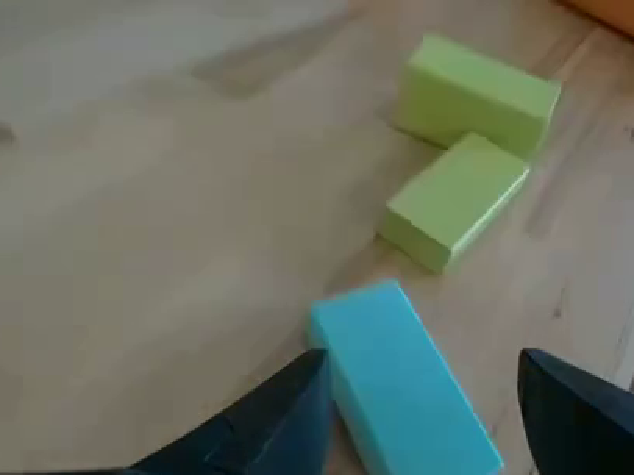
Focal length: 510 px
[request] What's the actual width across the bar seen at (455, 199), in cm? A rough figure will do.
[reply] I'd say 3 cm.
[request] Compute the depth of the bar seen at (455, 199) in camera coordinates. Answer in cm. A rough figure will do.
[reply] Its depth is about 18 cm.
